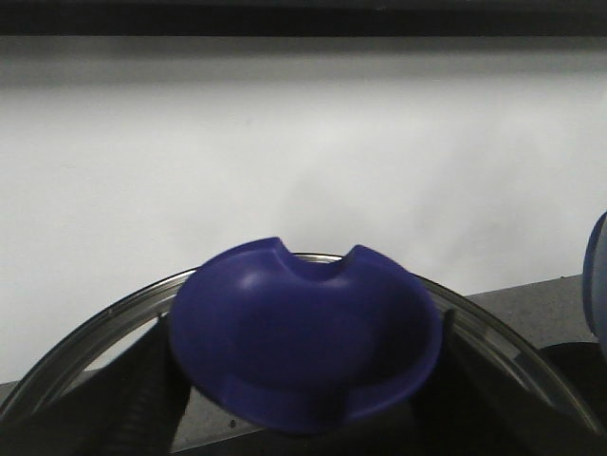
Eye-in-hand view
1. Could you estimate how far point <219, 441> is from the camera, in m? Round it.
0.38 m.
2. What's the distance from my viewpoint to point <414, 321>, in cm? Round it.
10 cm.
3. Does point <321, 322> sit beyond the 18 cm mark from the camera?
No.
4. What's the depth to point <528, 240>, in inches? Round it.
21 in.
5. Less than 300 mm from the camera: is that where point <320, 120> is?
No.
